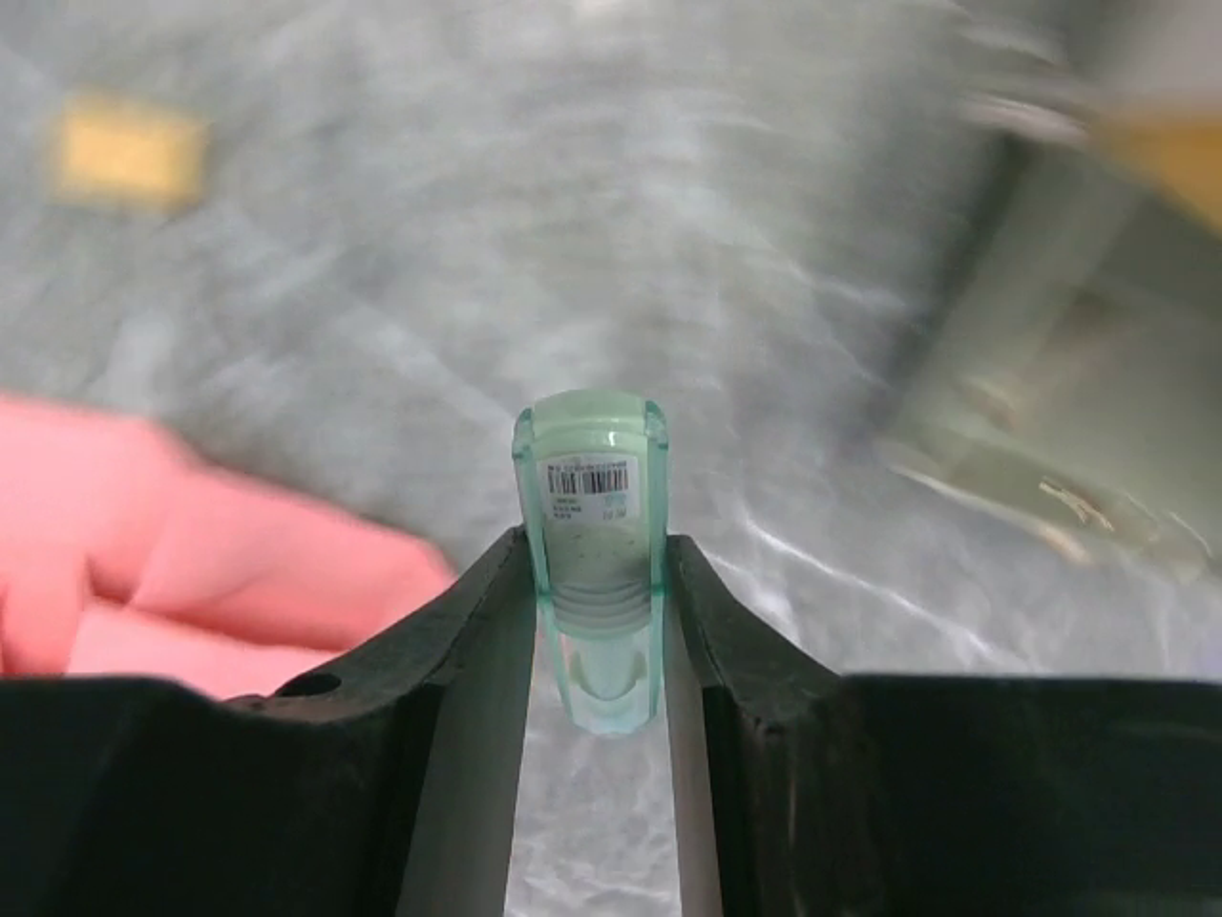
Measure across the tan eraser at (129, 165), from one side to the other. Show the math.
Real size ≈ 2.8 cm
Edges: (126, 204), (135, 103)
Size in pixels = √((135 - 126)² + (204 - 103)²) = 101 px
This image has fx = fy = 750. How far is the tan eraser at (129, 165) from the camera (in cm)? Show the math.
Depth = focal length · real size / size in pixels = 750 · 2.8 / 101 = 20.8 cm
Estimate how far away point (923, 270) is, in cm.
27.4
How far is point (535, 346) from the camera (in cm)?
26.1
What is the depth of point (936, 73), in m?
0.242
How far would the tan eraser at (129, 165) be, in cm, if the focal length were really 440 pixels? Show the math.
Depth = focal length · real size / size in pixels = 440 · 2.8 / 101 = 12.2 cm
